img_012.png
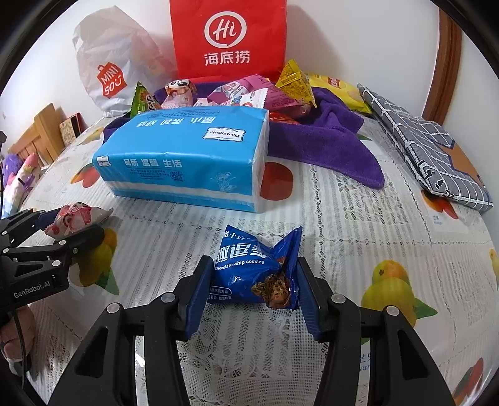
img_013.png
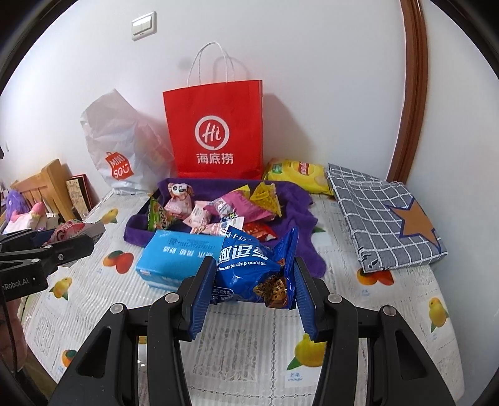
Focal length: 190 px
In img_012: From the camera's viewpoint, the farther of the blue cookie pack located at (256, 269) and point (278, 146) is point (278, 146).
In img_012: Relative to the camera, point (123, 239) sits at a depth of 136mm.
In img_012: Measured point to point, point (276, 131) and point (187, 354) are 197mm apart.
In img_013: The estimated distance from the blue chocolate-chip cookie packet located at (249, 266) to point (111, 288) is 315mm.
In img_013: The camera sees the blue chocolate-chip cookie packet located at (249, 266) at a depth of 102mm.
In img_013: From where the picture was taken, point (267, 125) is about 497mm away.
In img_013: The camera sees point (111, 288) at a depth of 255mm.
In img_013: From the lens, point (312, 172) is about 485mm away.
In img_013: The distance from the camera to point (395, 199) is 417mm.
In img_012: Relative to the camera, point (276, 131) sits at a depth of 179mm.
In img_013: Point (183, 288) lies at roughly 83mm from the camera.
